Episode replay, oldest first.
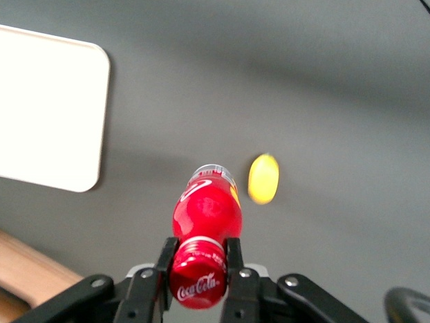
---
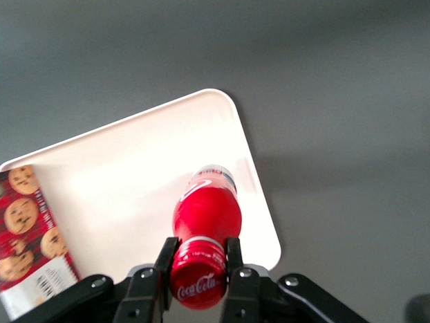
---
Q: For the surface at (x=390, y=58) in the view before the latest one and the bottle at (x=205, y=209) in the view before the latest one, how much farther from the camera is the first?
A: approximately 11.2 inches
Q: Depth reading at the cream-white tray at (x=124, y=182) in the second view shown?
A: approximately 14.4 inches
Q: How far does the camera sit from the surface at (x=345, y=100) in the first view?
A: approximately 18.2 inches
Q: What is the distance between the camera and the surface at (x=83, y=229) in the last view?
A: approximately 15.2 inches
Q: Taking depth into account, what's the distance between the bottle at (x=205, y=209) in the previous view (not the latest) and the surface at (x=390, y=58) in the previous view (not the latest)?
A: approximately 18.3 inches
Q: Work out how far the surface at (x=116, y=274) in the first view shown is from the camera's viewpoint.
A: approximately 21.0 inches
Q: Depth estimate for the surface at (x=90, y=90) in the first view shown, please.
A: approximately 18.5 inches
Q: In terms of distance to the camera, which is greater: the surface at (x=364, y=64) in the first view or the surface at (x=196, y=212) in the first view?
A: the surface at (x=364, y=64) in the first view
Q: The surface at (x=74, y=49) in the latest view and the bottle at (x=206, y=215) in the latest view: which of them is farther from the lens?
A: the surface at (x=74, y=49) in the latest view
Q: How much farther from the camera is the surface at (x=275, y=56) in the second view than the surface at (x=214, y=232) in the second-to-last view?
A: 6.7 inches
